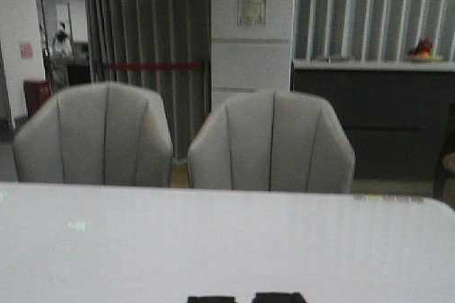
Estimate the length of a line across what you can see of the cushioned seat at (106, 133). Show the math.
Real size ≈ 43.9 cm
Edges: (20, 131), (169, 135)
Apparent size = √((169 − 20)² + (135 − 131)²) = 149 px
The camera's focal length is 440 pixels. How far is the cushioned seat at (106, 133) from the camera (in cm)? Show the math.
Depth = focal length × real size / apparent size = 440 × 43.9 / 149 = 129.6 cm
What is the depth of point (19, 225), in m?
0.741
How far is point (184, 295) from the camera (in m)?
0.542
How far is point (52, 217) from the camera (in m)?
0.780
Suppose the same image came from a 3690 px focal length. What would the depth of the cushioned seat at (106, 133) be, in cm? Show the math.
Depth = focal length × real size / apparent size = 3690 × 43.9 / 149 = 1087.2 cm
